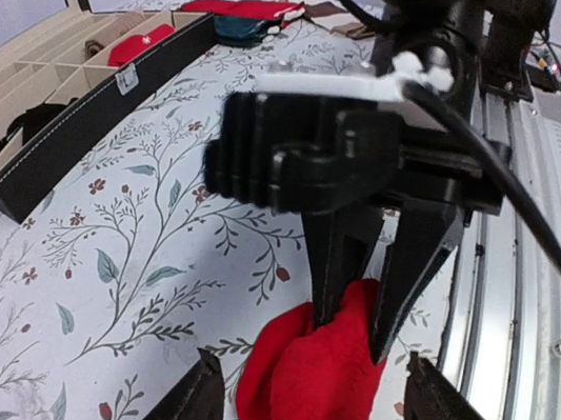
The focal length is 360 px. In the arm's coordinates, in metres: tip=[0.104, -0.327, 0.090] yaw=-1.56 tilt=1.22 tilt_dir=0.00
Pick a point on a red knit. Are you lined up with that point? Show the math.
Red knit: pixel (309, 383)
Going straight down, the gripper lands at: (309, 400)
Gap right in the picture ≈ 0.000 m
Gap up in the picture ≈ 0.008 m
Picture right, in the arm's axes = (cos(yaw), sin(yaw)) = (cos(-1.56), sin(-1.56)) = (0.011, -1.000)
Picture up, in the arm's axes = (-sin(yaw), cos(yaw)) = (1.000, 0.011)
Move = gap right × picture right + gap up × picture up = 0.000 × (0.011, -1.000) + 0.008 × (1.000, 0.011) = (0.008, 0.000) m
Goal = tip + move = (0.104, -0.327) + (0.008, 0.000) = (0.112, -0.327) m
Length of the move = √(0.008² + 0.000²) = 0.008 m
Lined up (within 0.02 m)? 0.008 < 0.02, so yes
